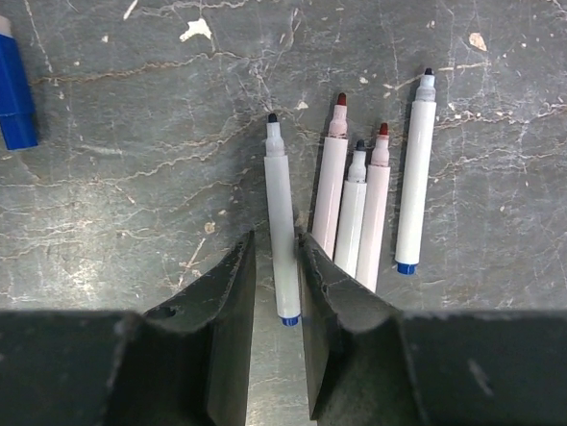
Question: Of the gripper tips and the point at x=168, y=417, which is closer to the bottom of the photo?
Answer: The point at x=168, y=417

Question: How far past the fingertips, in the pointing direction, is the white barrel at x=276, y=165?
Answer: 1.7 cm

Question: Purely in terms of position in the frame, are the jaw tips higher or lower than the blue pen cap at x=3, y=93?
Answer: Lower

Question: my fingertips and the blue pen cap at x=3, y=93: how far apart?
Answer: 10.4 cm

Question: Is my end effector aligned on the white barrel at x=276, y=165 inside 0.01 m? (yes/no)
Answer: No

